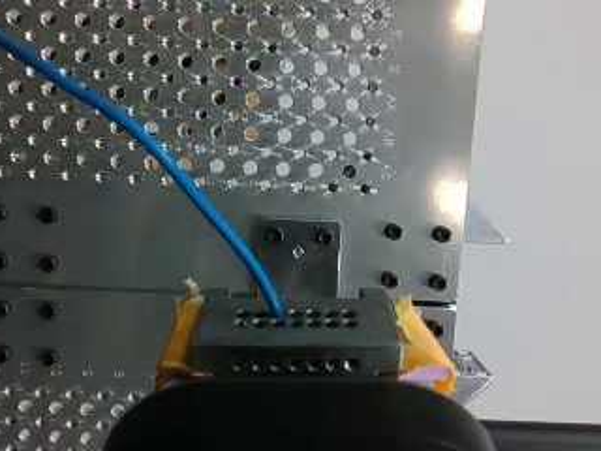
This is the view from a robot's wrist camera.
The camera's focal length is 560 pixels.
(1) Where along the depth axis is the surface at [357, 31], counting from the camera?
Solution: Around 0.333 m.
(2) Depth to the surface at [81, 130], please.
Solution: I'd estimate 0.338 m.
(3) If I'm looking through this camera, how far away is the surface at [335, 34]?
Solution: 0.333 m.
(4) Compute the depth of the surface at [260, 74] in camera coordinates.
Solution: The camera is 0.335 m from the surface at [260, 74].
